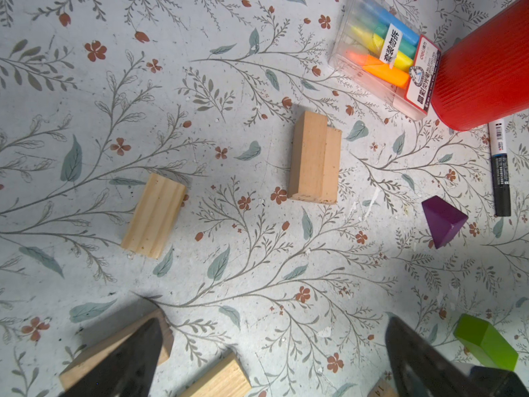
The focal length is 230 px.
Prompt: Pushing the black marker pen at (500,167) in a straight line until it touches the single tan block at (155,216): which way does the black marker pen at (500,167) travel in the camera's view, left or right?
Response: left

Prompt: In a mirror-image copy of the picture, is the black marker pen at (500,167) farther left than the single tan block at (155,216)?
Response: yes

